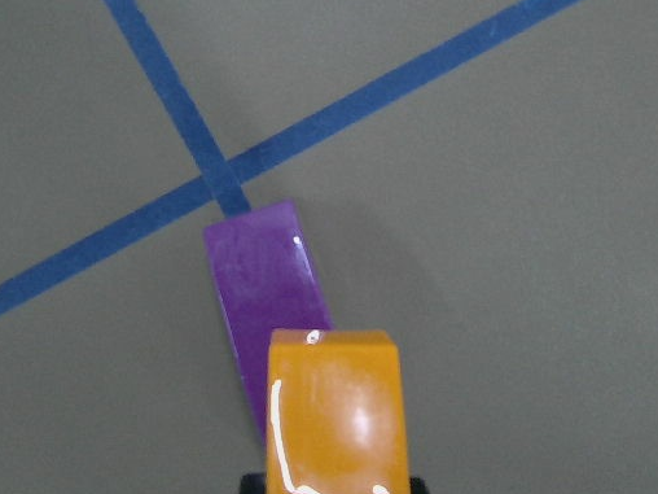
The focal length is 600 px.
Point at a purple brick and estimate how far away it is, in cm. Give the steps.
Pixel: (264, 272)
Opposite edges: (228, 330), (324, 303)
Apparent span = √((324 - 228)² + (330 - 303)²) = 100 px
Physical span ≈ 3.1 cm
Distance from the camera = focal length · physical span / apparent span = 600 · 3.1 / 100 = 18.6 cm
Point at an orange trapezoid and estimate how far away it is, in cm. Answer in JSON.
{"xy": [333, 412], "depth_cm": 13.3}
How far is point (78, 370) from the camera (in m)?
0.22
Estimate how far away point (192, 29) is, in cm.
21.3
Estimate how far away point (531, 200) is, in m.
0.21
